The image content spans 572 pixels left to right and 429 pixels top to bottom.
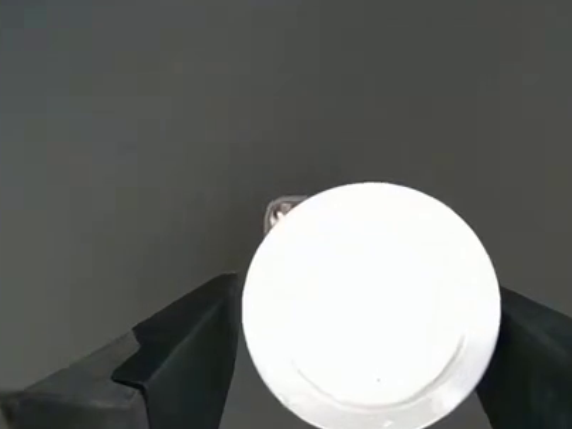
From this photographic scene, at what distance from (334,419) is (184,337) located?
0.097 ft

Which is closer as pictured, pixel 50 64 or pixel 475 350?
pixel 475 350

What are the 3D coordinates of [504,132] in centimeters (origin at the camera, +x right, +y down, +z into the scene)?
(9.2, -3.5, 19.0)

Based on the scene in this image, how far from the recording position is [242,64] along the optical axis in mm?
180

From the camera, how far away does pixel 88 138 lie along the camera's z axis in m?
0.175

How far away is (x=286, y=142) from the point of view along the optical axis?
0.182 m

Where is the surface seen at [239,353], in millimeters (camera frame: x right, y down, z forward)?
(-18, 54, 180)

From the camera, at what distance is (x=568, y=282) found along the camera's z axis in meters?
0.193

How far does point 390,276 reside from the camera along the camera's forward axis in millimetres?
80

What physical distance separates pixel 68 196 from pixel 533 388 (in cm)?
16.3

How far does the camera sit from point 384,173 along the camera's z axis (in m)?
0.186

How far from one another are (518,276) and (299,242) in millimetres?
147

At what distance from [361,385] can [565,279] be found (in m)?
0.157

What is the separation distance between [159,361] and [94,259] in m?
0.122

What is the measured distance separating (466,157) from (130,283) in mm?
144

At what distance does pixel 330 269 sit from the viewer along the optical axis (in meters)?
0.081

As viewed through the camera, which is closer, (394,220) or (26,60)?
(394,220)

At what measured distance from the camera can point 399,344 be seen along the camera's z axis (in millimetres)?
79

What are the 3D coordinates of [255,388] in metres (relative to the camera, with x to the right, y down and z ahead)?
(-0.012, 0.069, 0.181)

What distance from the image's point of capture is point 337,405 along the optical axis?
0.258 ft

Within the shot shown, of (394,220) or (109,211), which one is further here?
(109,211)
